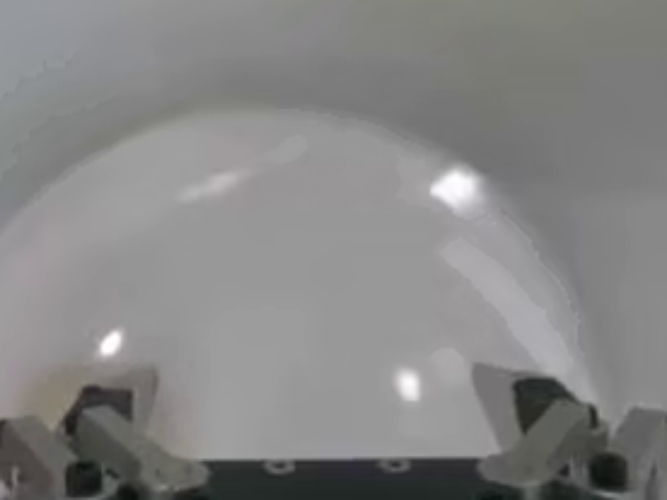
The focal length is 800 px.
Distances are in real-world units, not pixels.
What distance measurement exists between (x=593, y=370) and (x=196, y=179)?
0.213 m

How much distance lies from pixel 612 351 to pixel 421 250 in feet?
0.369

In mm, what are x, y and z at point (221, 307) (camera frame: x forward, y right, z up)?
(374, -53, -27)

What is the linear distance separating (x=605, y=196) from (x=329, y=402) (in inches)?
6.51

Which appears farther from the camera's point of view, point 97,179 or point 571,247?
point 571,247

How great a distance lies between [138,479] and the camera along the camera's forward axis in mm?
153

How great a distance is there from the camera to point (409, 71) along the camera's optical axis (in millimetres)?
375

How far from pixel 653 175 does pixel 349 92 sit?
15.3cm

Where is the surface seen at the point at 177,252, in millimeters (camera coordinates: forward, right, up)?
(366, -72, -1)

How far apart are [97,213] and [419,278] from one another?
0.494 ft

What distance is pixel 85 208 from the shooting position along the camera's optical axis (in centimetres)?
35.1

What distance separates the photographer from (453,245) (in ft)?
1.212

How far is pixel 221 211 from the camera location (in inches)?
14.27

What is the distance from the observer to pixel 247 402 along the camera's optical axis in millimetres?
384

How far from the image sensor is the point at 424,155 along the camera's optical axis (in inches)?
13.97

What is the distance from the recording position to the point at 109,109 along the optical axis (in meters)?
0.363

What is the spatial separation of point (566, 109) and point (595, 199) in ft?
0.149

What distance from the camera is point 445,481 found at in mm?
162

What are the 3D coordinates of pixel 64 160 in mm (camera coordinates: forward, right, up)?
(364, -127, 42)

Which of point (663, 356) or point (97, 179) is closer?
point (97, 179)
